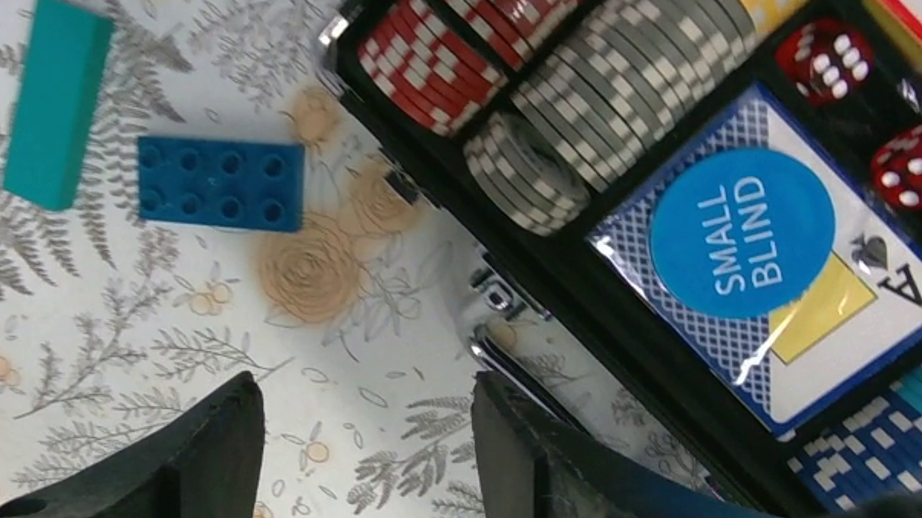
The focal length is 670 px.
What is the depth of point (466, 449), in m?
0.26
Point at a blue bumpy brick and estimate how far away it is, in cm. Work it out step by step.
Pixel: (213, 183)
Edges: (217, 226), (222, 142)
Size in pixels = sqrt((222 - 217)**2 + (226 - 142)**2) = 84 px
Real size ~ 3.1 cm
Depth = focal length * real size / size in pixels = 670 * 3.1 / 84 = 24.7 cm
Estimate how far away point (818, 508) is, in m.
0.20
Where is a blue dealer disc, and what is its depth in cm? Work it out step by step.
Pixel: (740, 230)
Edges: (650, 233), (833, 233)
Size in pixels = 833 - 650 = 183 px
Real size ~ 5.1 cm
Depth = focal length * real size / size in pixels = 670 * 5.1 / 183 = 18.7 cm
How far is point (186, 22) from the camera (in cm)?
24.2
